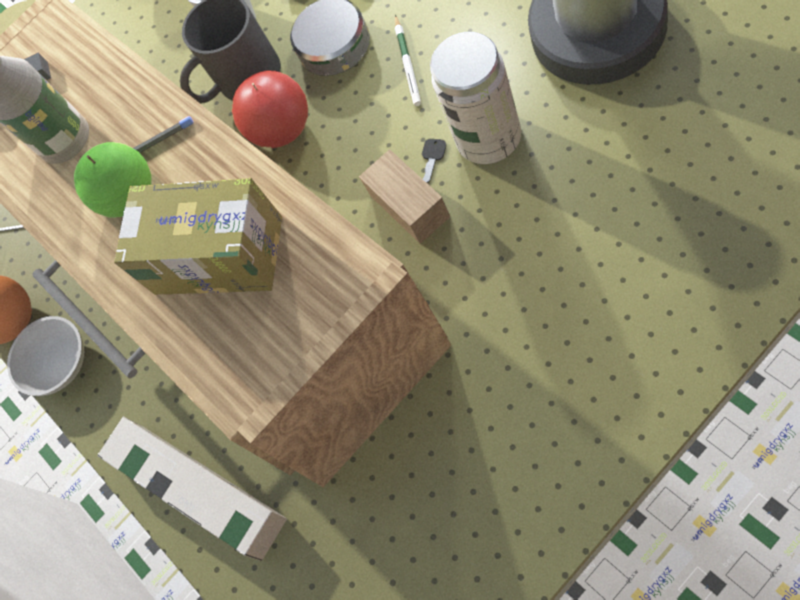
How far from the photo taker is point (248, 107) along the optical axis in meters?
0.965

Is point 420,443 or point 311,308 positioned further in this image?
point 420,443

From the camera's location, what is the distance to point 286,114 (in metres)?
0.967

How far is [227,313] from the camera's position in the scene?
29.99 inches

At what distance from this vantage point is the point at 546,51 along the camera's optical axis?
94.1 cm

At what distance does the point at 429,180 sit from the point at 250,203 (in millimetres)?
279

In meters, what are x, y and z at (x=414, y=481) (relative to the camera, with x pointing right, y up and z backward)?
(0.013, -0.163, -0.841)

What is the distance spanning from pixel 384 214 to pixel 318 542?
33.2cm

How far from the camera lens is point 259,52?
3.333ft

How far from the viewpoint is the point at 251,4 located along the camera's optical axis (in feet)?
3.587

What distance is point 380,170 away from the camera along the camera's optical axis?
3.047 ft

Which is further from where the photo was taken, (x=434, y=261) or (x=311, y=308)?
(x=434, y=261)

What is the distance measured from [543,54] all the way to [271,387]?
456 millimetres

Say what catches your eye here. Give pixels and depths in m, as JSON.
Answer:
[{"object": "bowl", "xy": [45, 356], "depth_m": 0.993}, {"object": "jar", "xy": [476, 97], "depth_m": 0.842}]

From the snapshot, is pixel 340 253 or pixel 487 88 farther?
pixel 487 88

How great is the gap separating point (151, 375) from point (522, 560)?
0.419m

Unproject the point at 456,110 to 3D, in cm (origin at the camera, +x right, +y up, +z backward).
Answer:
(5.2, 17.4, -86.0)

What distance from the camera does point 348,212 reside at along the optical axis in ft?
3.177
